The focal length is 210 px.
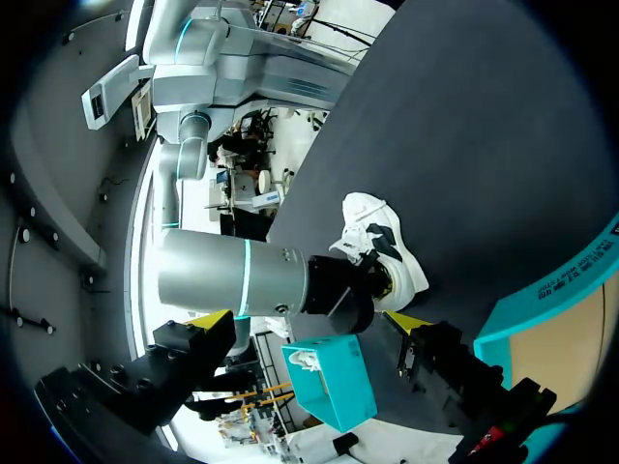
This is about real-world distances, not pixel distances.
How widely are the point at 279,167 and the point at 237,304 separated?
3.294m

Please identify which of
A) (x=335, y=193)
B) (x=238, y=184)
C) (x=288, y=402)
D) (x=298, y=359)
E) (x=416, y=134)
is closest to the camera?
(x=416, y=134)

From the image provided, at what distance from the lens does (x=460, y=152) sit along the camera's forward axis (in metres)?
0.256

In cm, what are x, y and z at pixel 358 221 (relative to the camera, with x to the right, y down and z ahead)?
(10.4, -3.1, 40.9)

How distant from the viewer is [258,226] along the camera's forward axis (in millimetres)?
2421

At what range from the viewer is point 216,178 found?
381.7 centimetres

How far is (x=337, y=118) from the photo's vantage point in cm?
55.6

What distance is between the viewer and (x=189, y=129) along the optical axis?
56.5 cm

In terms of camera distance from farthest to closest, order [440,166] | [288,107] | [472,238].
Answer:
[288,107], [440,166], [472,238]

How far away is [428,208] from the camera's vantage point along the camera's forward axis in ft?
1.100

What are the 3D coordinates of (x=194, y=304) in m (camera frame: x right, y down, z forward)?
(-0.124, 0.074, 0.192)

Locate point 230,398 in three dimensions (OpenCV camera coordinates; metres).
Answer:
(-0.901, 1.897, 1.707)

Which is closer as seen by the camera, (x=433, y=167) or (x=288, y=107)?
(x=433, y=167)

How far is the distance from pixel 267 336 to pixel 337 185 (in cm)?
309.7

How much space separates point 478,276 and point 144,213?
4382 mm

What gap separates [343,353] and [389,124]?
60.4 cm

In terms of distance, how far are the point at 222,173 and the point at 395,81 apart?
4.068 m

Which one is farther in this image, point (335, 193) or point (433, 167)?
point (335, 193)

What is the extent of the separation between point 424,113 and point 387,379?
646 mm

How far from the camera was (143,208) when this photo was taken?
272.9cm

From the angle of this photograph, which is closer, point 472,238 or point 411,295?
point 472,238

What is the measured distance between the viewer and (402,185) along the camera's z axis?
38.5 cm

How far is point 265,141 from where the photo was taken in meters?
3.639
